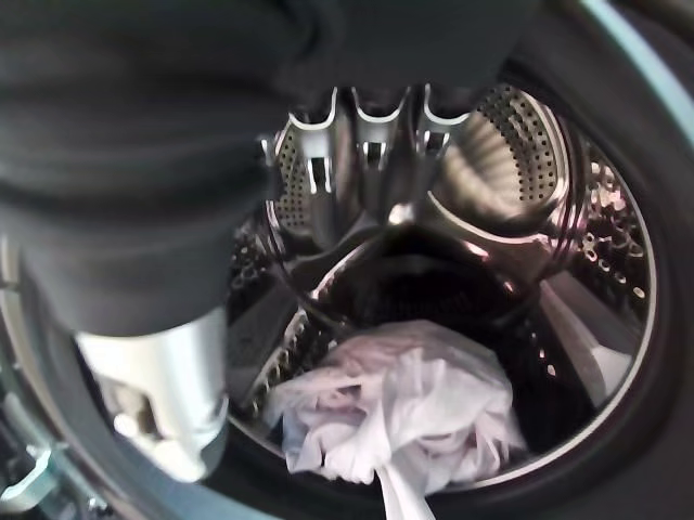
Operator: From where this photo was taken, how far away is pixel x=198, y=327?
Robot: About 9.0 cm.
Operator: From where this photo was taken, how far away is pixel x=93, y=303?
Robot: About 7.9 cm.
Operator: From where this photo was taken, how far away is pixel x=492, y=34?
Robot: About 6.9 cm.
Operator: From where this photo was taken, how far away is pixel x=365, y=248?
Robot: About 67.2 cm.
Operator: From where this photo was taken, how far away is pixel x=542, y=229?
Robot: About 54.2 cm.
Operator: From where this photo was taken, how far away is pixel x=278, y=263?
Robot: About 63.9 cm.
